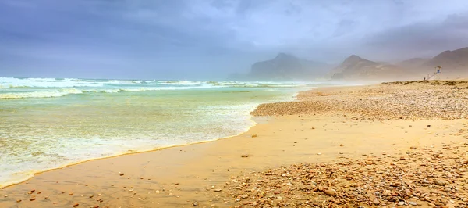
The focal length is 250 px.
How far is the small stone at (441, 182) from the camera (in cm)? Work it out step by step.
Edges: (434, 180), (447, 183)
Actual size ≈ 20.1 cm
Size in the image = √((447 - 434)² + (183 - 180)²) = 13 px
Distance from the camera = focal length × actual size / size in the image = 250 × 20.1 / 13 = 386.5 cm
